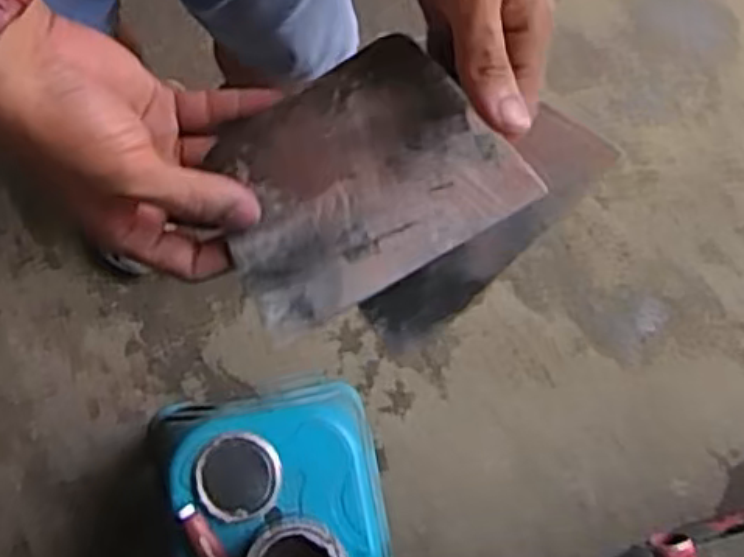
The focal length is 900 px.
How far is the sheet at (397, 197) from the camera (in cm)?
41.3
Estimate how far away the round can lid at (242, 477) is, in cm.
101.0
